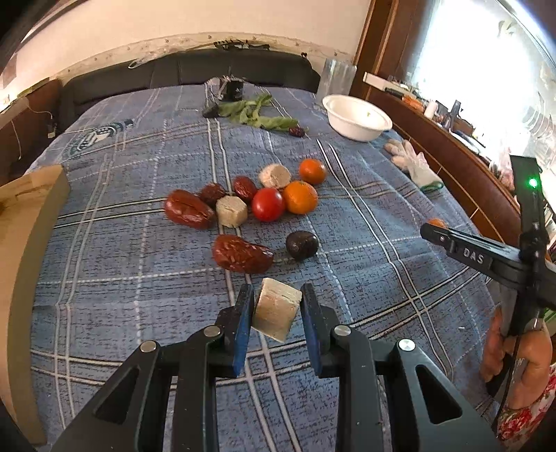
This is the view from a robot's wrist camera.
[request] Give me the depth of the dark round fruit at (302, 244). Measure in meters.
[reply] 0.168 m
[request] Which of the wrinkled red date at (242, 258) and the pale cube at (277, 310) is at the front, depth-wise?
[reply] the pale cube
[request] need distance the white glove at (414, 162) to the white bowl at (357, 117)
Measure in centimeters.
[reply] 17.1 cm
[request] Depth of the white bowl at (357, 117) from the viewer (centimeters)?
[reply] 40.5 cm
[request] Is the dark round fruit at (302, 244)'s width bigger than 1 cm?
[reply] yes
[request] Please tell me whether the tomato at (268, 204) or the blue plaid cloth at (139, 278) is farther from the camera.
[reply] the tomato
